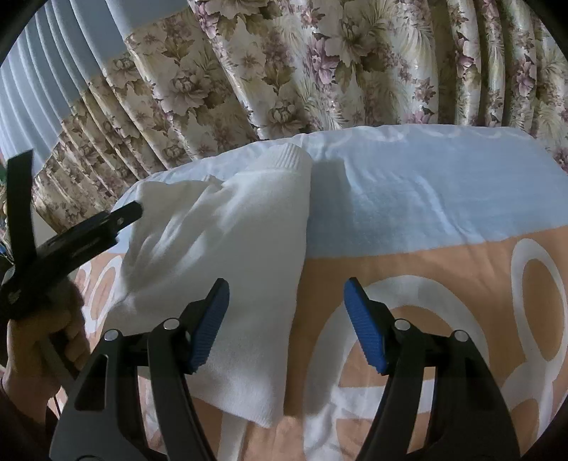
### How far back from the lens is the surface at 303,111?
Roughly 567 mm from the viewpoint.

### How far back from the lens is the garment near 241,248?
Roughly 183 mm from the viewpoint.

### How far back from the lens is the surface at 382,157?
Roughly 261 mm from the viewpoint.

### How far back from the lens is the surface at 420,101?
Roughly 357 mm from the viewpoint.

### How far back from the lens is the surface at 379,349?
Roughly 66 mm from the viewpoint.

### How far back from the lens is the surface at 334,127?
Roughly 473 mm from the viewpoint.

### Please give distance of the garment near 241,248 from the surface at 379,349.
Roughly 139 mm.

### What's the straight distance from the surface at 420,101 over to the surface at 139,229?
approx 558 mm

